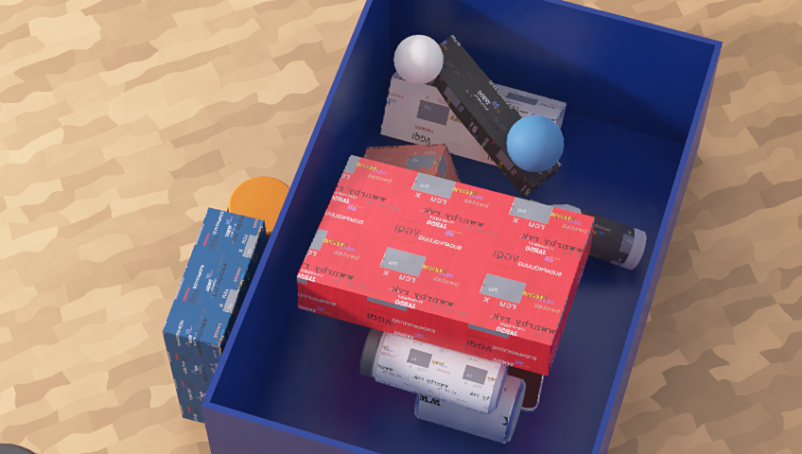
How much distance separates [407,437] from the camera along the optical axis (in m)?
2.334

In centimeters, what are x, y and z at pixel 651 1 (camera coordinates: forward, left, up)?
(262.9, -31.7, 28.6)

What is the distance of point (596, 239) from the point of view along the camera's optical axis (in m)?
2.389

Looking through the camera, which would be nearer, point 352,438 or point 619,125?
point 352,438

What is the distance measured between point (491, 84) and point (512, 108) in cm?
3.7

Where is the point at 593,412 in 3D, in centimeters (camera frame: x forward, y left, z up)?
(234.7, -21.8, -21.0)

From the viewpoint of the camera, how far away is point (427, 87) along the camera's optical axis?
2443 mm

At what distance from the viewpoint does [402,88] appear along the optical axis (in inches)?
96.49

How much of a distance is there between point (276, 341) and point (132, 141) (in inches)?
13.50

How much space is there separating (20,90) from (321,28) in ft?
1.252

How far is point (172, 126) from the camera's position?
2541 millimetres

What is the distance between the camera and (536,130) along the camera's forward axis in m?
2.347

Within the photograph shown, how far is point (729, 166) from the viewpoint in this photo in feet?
8.230

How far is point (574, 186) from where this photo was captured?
2.493m

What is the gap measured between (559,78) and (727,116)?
0.223m

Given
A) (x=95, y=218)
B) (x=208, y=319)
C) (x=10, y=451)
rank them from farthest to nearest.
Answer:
(x=95, y=218) → (x=10, y=451) → (x=208, y=319)
